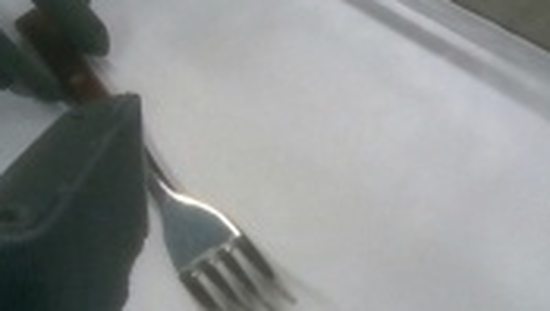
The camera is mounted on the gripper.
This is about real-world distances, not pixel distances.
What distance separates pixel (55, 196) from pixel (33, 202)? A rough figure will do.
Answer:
~2 millimeters.
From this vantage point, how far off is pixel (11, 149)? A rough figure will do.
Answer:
~273 millimeters.
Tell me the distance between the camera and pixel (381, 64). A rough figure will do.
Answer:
~256 millimeters.
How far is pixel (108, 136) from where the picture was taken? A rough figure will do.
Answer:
~86 millimeters.
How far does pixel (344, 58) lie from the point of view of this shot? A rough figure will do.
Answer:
~261 millimeters.
